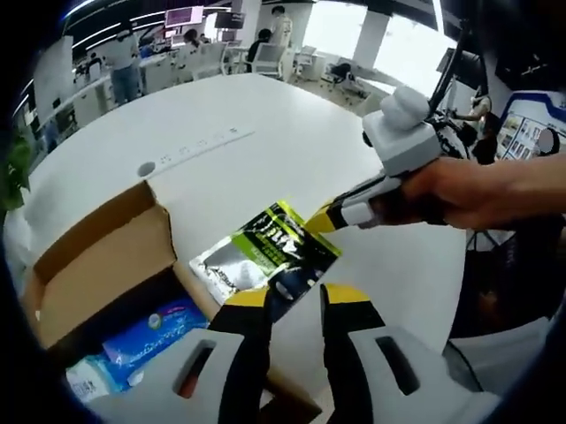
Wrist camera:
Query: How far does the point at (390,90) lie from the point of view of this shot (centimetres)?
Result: 179.6 centimetres
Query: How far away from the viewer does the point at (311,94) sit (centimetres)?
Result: 69.2 centimetres
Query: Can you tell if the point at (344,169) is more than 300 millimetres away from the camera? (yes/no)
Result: yes
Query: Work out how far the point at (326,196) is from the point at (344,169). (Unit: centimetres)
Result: 10.0 centimetres
